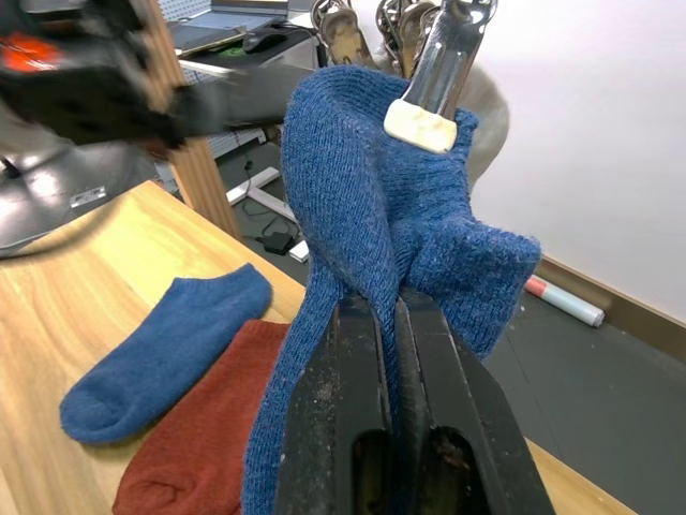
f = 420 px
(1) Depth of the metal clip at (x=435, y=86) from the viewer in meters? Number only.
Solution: 0.128
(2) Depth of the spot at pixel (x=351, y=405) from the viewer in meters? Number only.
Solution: 0.061
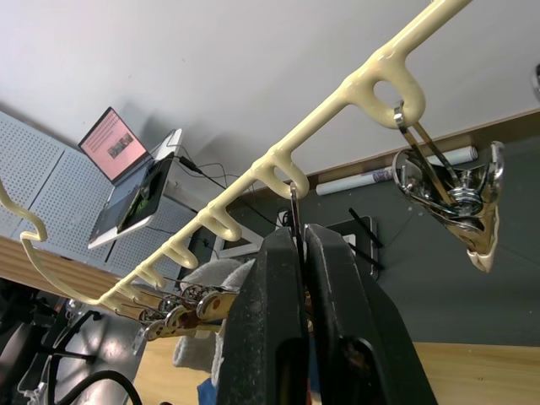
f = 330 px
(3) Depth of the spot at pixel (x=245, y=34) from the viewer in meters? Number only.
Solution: 0.861
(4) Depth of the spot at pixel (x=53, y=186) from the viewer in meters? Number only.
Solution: 1.503
